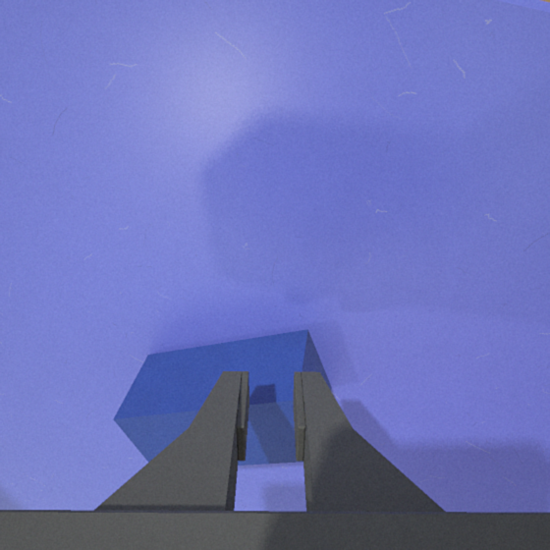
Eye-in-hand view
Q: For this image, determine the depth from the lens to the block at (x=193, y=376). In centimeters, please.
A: Around 19.0 centimeters.
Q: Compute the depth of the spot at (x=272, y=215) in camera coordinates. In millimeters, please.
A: 160 millimeters or so.
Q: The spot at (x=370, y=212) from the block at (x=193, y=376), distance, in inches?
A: Just about 4.0 inches.
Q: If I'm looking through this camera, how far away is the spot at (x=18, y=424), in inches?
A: The camera is 10.8 inches from the spot at (x=18, y=424).
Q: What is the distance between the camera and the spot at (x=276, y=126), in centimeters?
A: It's about 14.1 centimeters away.
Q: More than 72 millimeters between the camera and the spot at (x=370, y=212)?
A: yes
